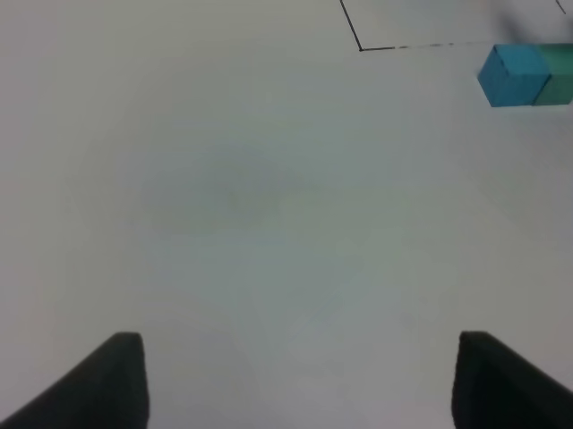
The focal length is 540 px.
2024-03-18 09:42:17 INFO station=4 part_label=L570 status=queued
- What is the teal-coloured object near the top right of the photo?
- It looks like a pair of small blocks side by side.
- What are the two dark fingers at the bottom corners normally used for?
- Gripping and picking up objects
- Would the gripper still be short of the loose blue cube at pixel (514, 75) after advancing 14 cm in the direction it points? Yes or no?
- Yes
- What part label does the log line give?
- The part label is L570.
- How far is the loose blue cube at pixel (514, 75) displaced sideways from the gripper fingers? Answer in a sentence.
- Laterally, the loose blue cube at pixel (514, 75) lies away from the gripper tips by 17.7 cm to the right.
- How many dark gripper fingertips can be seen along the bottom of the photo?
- There are two dark fingertips.
